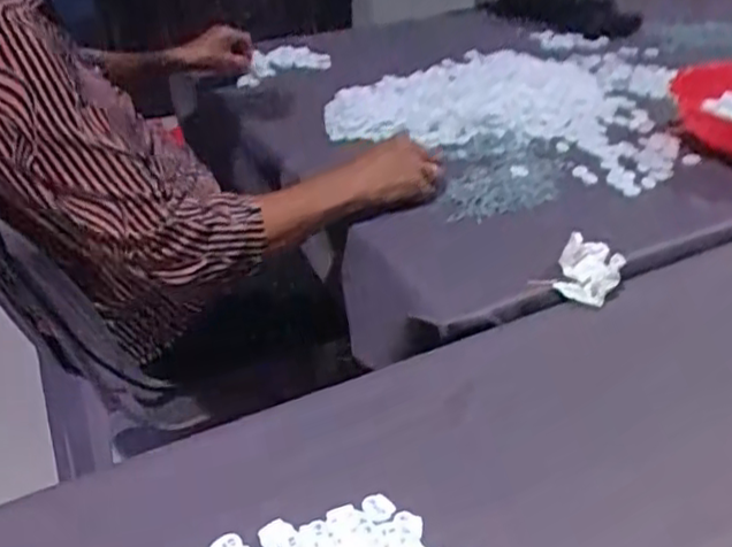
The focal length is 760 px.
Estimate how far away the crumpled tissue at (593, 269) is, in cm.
71.4
